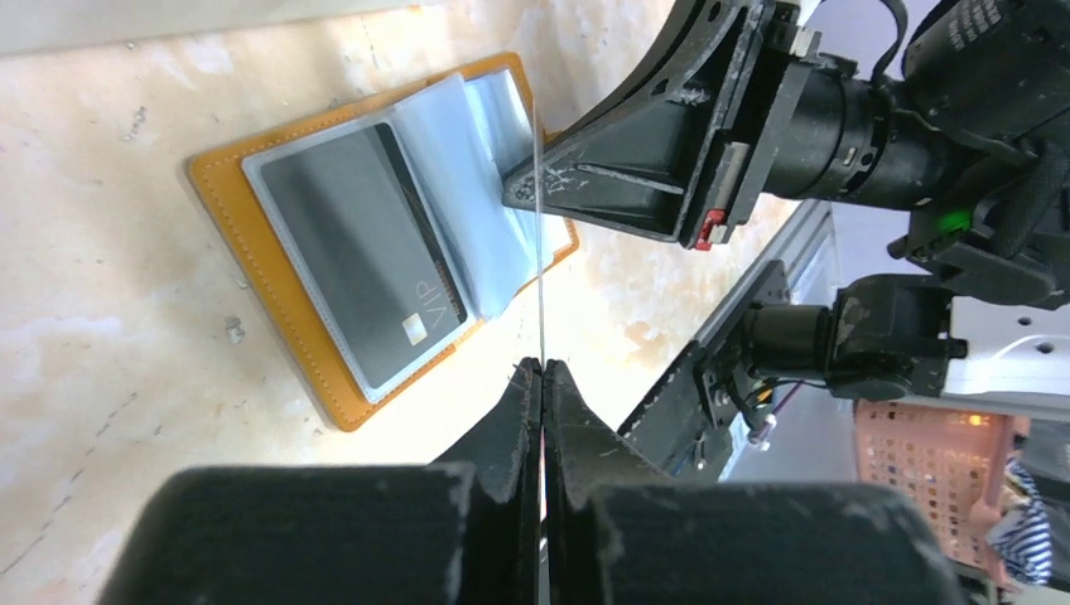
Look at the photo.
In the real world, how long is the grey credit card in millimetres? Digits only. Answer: 94
